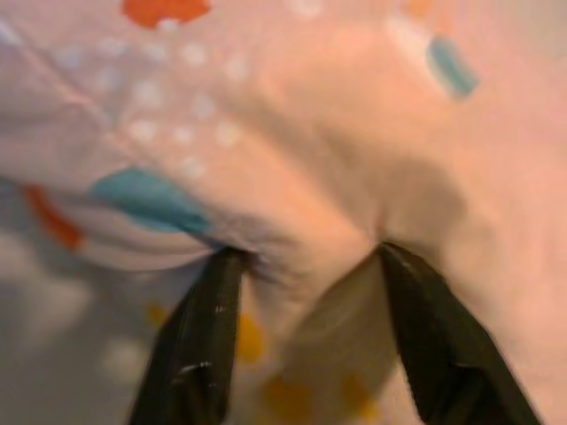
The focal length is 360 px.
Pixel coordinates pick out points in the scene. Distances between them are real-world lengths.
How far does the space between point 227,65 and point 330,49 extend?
0.027 m

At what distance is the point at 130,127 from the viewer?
79 mm

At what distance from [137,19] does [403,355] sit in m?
0.106

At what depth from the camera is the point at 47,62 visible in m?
0.076

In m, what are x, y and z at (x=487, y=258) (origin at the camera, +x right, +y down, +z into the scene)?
(0.058, 0.014, 0.101)

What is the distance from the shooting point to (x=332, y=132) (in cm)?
9.3

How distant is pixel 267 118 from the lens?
89 millimetres

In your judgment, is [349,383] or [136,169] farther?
[349,383]

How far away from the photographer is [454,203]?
9.9 cm

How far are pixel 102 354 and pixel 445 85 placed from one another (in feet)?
0.522

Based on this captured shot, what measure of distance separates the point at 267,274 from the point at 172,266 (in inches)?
0.98

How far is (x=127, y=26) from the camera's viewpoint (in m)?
0.084

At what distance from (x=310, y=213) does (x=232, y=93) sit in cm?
3.6

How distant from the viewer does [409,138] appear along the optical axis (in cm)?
9.7

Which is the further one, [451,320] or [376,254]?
[376,254]

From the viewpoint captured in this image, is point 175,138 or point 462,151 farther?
point 462,151

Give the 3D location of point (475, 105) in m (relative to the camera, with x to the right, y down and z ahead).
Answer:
(0.059, -0.032, 0.110)

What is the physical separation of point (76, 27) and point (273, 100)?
4.7 centimetres

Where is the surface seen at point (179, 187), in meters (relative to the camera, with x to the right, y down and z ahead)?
(-0.024, -0.005, 0.082)

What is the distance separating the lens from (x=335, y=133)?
9.3 centimetres

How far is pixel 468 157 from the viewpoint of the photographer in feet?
0.338
